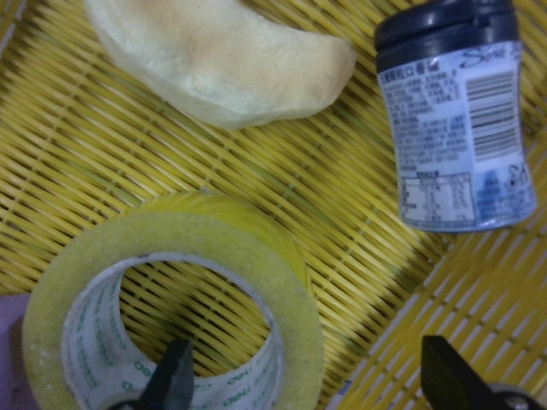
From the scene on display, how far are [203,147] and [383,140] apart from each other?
8.1 cm

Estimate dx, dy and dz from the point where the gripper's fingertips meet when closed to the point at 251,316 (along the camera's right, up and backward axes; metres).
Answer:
(-0.023, 0.004, -0.034)

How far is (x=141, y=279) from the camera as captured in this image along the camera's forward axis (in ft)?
0.617

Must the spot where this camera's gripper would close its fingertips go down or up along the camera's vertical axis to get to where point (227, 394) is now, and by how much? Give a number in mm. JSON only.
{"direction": "down", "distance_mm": 28}

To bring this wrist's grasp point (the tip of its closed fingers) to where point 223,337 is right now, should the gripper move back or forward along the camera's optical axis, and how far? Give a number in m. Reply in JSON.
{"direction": "forward", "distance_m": 0.035}

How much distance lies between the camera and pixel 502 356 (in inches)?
5.88

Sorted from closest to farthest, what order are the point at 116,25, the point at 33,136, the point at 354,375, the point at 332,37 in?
the point at 116,25 < the point at 332,37 < the point at 33,136 < the point at 354,375

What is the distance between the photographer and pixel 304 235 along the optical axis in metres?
0.189

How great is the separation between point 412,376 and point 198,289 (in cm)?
10.5

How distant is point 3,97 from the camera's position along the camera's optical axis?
173 millimetres

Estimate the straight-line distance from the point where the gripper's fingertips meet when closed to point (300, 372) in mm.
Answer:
16

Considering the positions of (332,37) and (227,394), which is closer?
(332,37)

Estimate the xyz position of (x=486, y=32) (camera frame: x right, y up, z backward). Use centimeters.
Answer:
(6.7, 5.5, -12.4)

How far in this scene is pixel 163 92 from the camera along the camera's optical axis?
141 millimetres

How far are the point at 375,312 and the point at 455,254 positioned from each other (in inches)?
1.84

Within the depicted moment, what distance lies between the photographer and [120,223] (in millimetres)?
137

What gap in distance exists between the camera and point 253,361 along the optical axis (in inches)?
7.53

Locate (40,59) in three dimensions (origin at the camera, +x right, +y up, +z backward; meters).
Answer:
(-0.101, 0.064, -0.171)

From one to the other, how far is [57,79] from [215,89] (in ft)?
0.272

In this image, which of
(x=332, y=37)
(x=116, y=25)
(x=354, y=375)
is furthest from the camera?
(x=354, y=375)

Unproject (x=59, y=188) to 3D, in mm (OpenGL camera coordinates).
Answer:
(-98, 8, -180)

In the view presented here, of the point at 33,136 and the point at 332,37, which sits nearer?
the point at 332,37

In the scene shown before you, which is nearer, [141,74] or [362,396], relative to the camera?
[141,74]

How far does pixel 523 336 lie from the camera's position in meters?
0.146

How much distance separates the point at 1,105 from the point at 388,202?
0.584ft

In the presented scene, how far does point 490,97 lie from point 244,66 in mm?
83

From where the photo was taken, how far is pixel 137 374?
0.175m
